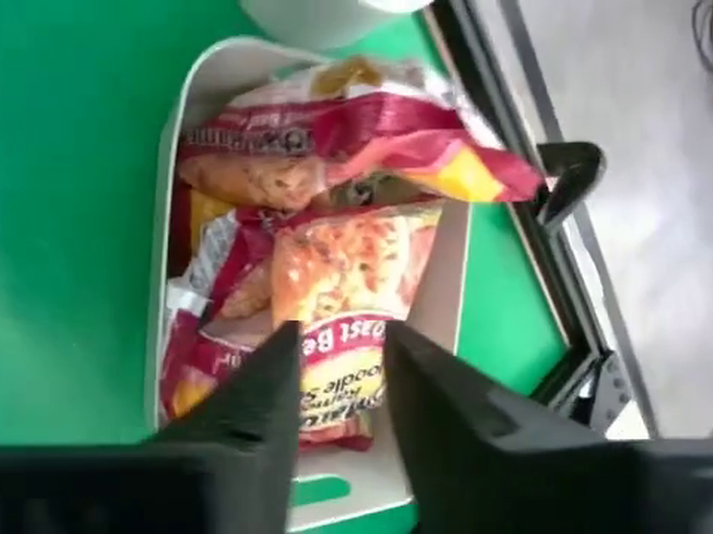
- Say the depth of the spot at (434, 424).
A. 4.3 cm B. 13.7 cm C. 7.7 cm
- C
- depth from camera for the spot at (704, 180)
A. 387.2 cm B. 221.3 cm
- B
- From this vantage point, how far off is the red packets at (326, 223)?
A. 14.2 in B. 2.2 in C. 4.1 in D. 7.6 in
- D
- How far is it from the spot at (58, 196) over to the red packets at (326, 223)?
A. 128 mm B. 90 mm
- A
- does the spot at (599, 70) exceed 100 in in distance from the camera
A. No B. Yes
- A
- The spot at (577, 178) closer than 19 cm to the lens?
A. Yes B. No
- B
